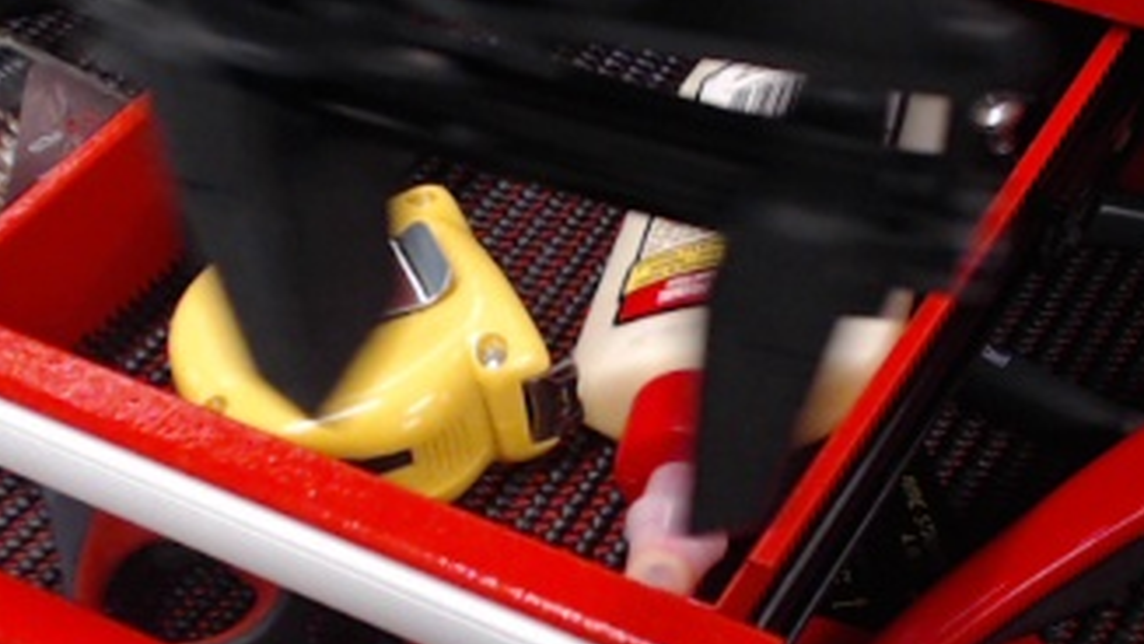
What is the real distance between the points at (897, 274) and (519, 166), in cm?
4.1
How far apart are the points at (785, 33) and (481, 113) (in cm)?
3.7
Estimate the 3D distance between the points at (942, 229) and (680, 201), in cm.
2.8
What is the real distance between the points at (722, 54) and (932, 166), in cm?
2.4
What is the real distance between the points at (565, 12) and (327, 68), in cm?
3.5
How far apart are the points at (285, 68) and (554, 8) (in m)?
0.04
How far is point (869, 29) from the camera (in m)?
0.20
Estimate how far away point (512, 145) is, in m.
0.22
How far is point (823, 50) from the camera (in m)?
0.20
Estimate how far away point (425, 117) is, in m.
0.22
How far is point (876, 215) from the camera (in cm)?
21.0
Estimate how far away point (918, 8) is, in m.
0.20
